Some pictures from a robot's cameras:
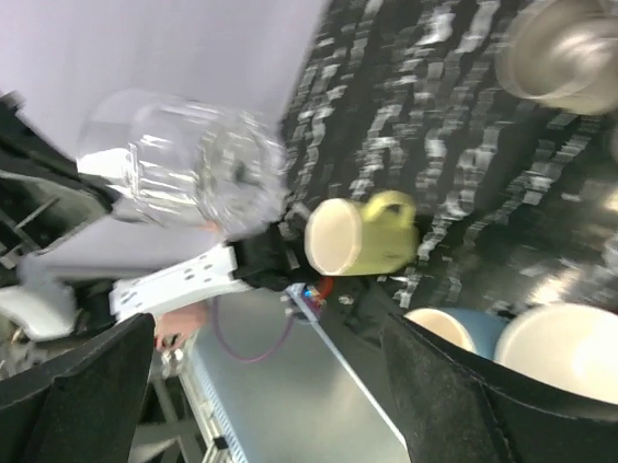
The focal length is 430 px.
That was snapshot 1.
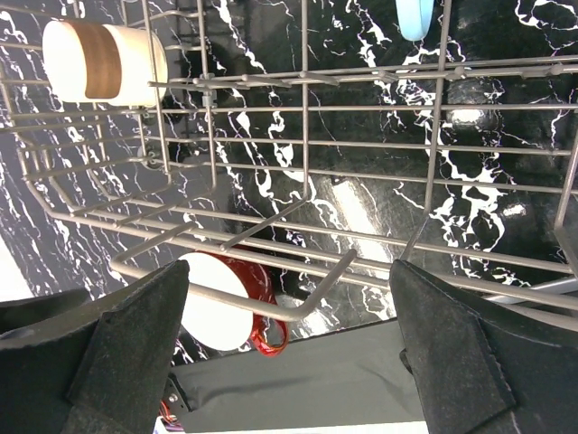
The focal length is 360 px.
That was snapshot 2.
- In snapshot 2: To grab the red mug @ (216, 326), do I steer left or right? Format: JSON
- {"result": "left"}
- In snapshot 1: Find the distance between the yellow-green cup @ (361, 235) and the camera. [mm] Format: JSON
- {"result_mm": 437}
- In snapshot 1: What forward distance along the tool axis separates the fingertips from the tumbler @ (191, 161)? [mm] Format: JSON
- {"result_mm": 97}
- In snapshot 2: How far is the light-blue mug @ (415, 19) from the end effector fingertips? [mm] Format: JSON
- {"result_mm": 177}
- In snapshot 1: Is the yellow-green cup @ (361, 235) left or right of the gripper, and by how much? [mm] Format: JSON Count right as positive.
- {"right_mm": 93}
